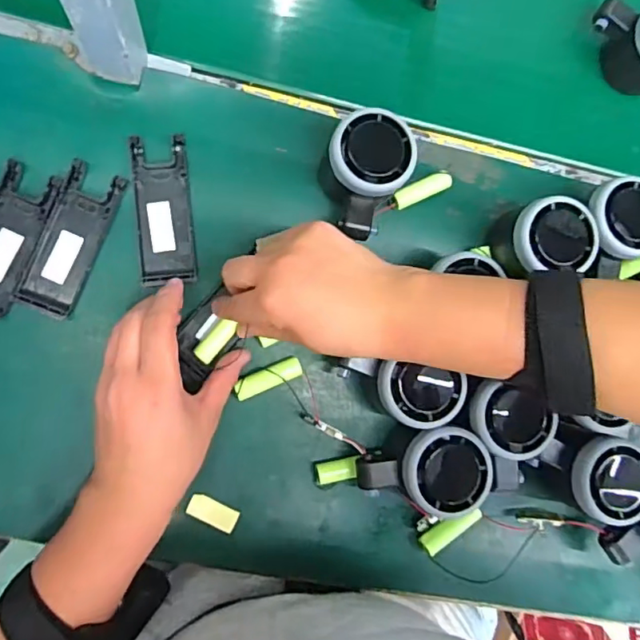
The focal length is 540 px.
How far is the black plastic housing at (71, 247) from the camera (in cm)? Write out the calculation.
Endpoints: (117, 176), (58, 316)
Actual span ≈ 10.4 cm
Apparent span = sqrt((117 - 58)^2 + (316 - 176)^2) = 152 px
Distance from the camera = focal length * actual span / apparent span = 540 * 10.4 / 152 = 36.9 cm
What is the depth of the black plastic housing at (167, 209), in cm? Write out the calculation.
Endpoints: (138, 136), (153, 286)
Actual span ≈ 10.6 cm
Apparent span = sqrt((153 - 138)^2 + (286 - 136)^2) = 151 px
Distance from the camera = focal length * actual span / apparent span = 540 * 10.6 / 151 = 37.9 cm
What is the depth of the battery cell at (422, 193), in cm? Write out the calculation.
Endpoints: (392, 204), (452, 176)
Actual span ≈ 4.9 cm
Apparent span = sqrt((452 - 392)^2 + (204 - 176)^2) = 66 px
Distance from the camera = focal length * actual span / apparent span = 540 * 4.9 / 66 = 40.1 cm
